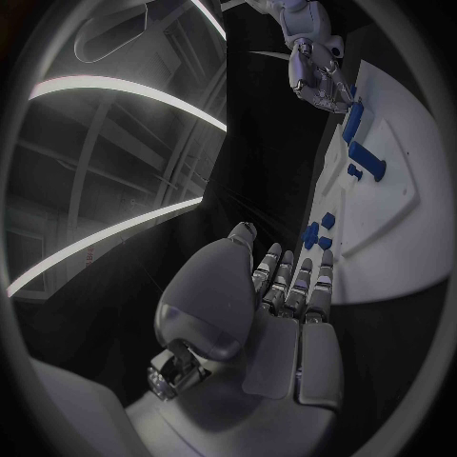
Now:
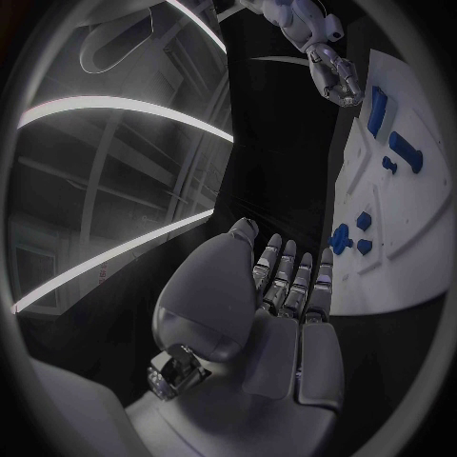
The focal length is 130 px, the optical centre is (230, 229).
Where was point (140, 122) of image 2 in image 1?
[134, 103]
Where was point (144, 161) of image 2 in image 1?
[135, 143]
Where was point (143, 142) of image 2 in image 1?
[135, 124]
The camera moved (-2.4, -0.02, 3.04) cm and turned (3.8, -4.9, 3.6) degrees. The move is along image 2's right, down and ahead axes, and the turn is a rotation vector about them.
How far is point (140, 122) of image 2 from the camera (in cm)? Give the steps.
Same point in image 1: (134, 103)
Lens distortion: too large to triangulate
Depth by eye ≈ 174.7 cm
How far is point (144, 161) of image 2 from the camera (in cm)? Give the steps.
Same point in image 1: (135, 143)
Lens distortion: too large to triangulate
Depth by eye ≈ 198.8 cm
